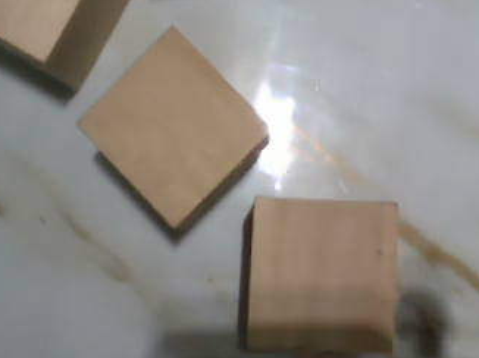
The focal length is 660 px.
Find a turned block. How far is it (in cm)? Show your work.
Location: (321, 302)
Edges: (251, 273), (396, 279)
Size in pixels = √((396 − 251)² + (279 − 273)²) = 145 px
Physical size ≈ 5.8 cm
Depth = focal length × physical size ÷ size in pixels = 660 × 5.8 ÷ 145 = 26.4 cm
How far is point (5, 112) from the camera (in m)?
0.34
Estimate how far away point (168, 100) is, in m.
0.27
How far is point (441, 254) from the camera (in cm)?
32.4
